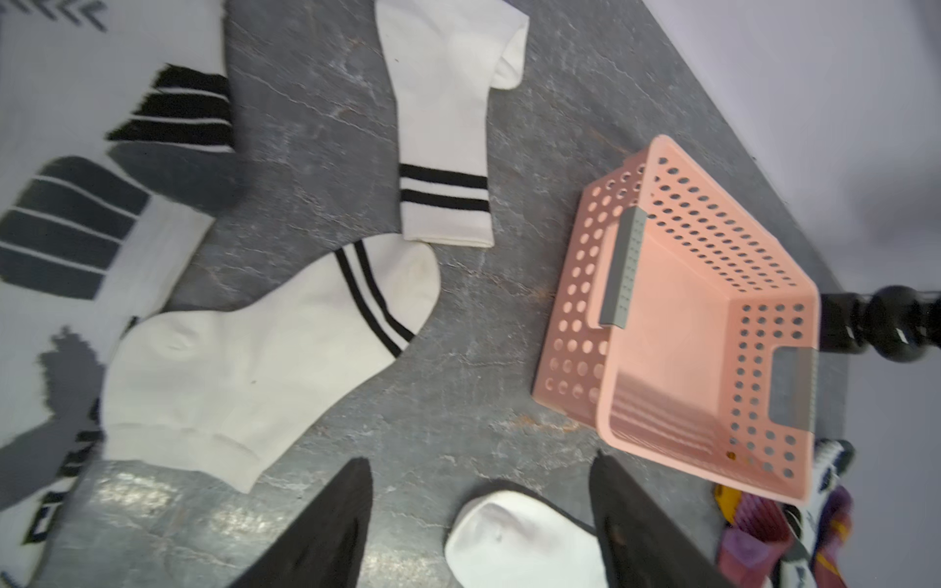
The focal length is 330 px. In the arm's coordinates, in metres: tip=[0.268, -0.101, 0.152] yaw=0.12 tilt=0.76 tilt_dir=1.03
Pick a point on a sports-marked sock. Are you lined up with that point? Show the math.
Sports-marked sock: pixel (220, 384)
Where the gripper would land if lowered vertically: (367, 394)
Gap right in the image ≈ -0.077 m
Gap up in the image ≈ 0.011 m
Image right, in the arm's axes = (cos(yaw), sin(yaw)) = (cos(0.12), sin(0.12)) = (0.993, 0.120)
Image up, in the arm's axes = (-sin(yaw), cos(yaw)) = (-0.120, 0.993)
Move = gap right × image right + gap up × image up = -0.077 × (0.993, 0.120) + 0.011 × (-0.120, 0.993) = (-0.078, 0.002) m
Target = tip + move = (0.268, -0.101) + (-0.078, 0.002) = (0.190, -0.099) m
Length of the move = √((-0.078)² + 0.002²) = 0.078 m
Lined up (within 0.02 m)? 0.078 ≥ 0.02, so no
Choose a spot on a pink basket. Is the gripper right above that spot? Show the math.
Pink basket: pixel (664, 339)
Where the gripper would land if lowered vertically: (367, 394)
Gap right in the image ≈ 0.310 m
Gap up in the image ≈ 0.027 m
Image right, in the arm's axes = (cos(yaw), sin(yaw)) = (cos(0.12), sin(0.12)) = (0.993, 0.120)
Image up, in the arm's axes = (-sin(yaw), cos(yaw)) = (-0.120, 0.993)
Move = gap right × image right + gap up × image up = 0.310 × (0.993, 0.120) + 0.027 × (-0.120, 0.993) = (0.305, 0.064) m
Target = tip + move = (0.268, -0.101) + (0.305, 0.064) = (0.573, -0.037) m
Length of the move = √(0.305² + 0.064²) = 0.312 m
Lined up (within 0.02 m)? 0.312 ≥ 0.02, so no
